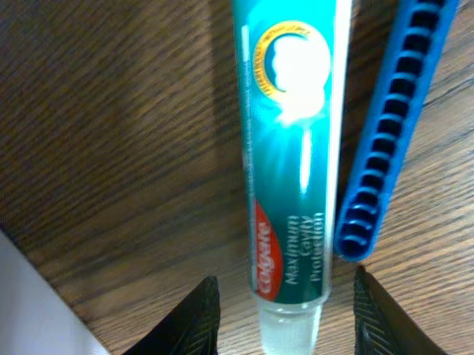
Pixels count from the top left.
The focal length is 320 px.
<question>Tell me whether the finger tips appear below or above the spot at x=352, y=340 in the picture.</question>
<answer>above</answer>
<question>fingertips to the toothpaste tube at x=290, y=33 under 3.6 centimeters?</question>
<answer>nope</answer>
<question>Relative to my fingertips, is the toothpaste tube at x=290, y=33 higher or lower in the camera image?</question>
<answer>higher</answer>
